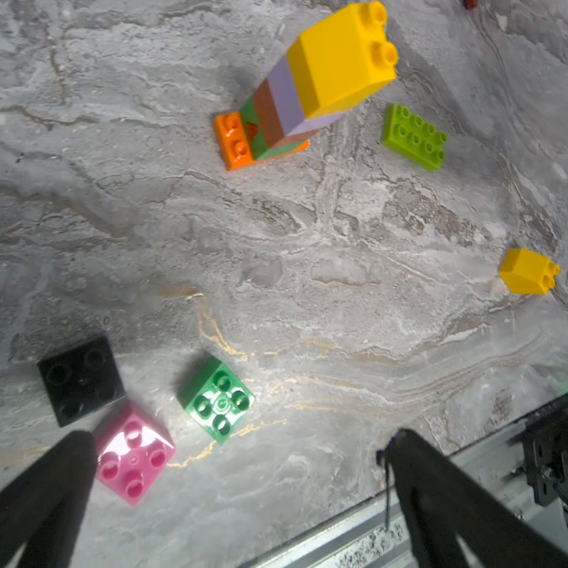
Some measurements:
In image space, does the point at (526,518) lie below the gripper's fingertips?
yes
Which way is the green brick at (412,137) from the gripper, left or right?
right
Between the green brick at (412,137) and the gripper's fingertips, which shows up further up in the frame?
the green brick at (412,137)
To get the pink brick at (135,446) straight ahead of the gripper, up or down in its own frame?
down
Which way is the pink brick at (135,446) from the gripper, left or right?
left
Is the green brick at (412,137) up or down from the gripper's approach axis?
up
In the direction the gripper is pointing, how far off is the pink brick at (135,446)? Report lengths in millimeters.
44
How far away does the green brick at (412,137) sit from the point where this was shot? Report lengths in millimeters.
261
